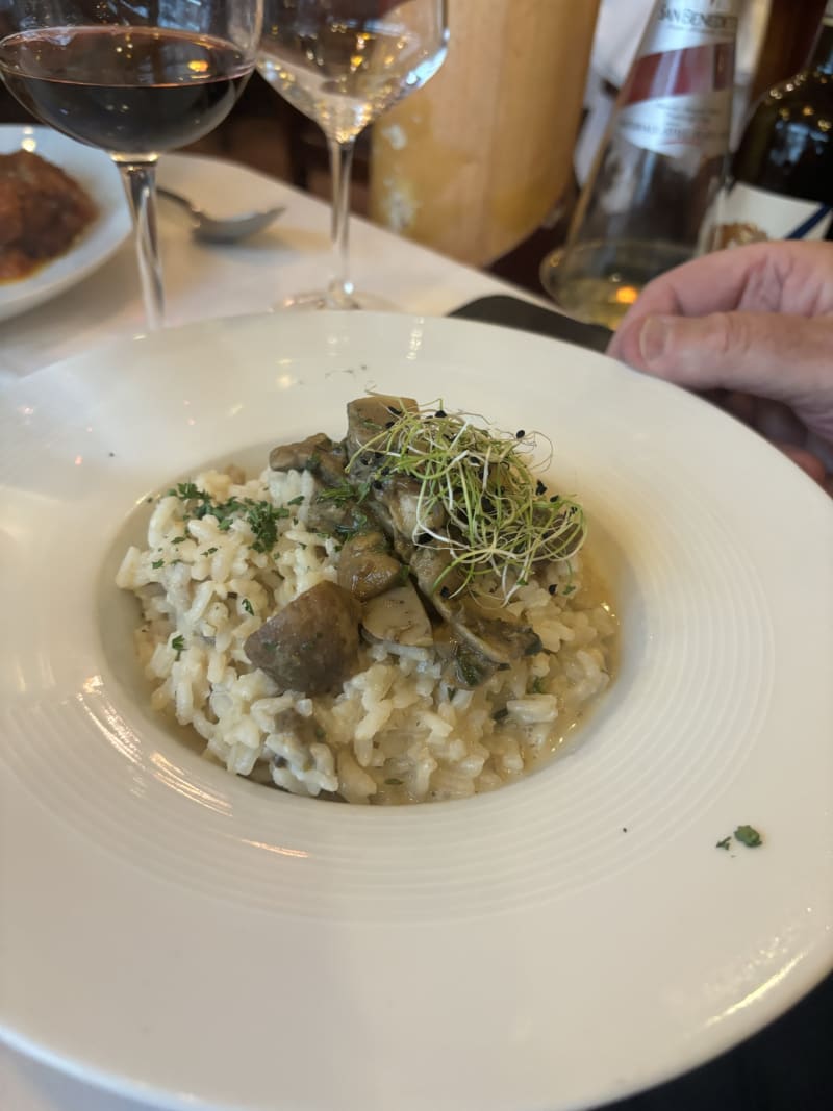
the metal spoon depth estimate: 609 mm
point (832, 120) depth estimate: 566 mm
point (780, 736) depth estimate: 320 mm
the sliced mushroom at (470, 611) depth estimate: 362 mm
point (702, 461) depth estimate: 427 mm
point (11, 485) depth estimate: 389 mm
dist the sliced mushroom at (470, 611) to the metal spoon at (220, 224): 346 mm
